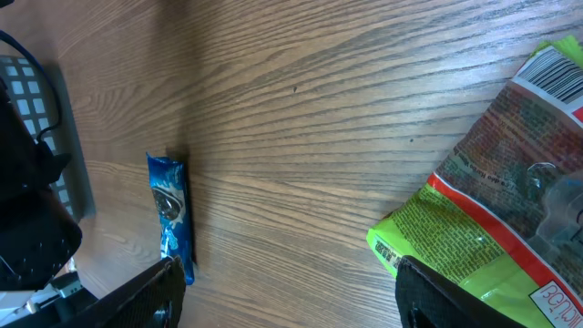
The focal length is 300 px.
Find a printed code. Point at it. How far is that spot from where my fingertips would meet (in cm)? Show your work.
Where the fingertips would meet: pixel (288, 271), depth ~ 9.5 cm
Printed code: pixel (553, 73), depth ~ 13.4 cm
Ahead = object depth - fingertip depth = 13.4 - 9.5 = 3.9 cm
Right of the fingertips ~ 12.2 cm
Down from the fingertips ~ -7.6 cm
Total distance = sqrt(ahead**2 + right**2 + down**2) = sqrt(3.9**2 + 12.2**2 + (-7.6)**2) = 14.9 cm
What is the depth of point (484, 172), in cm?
15.8
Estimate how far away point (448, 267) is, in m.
0.166
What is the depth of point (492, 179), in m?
0.155
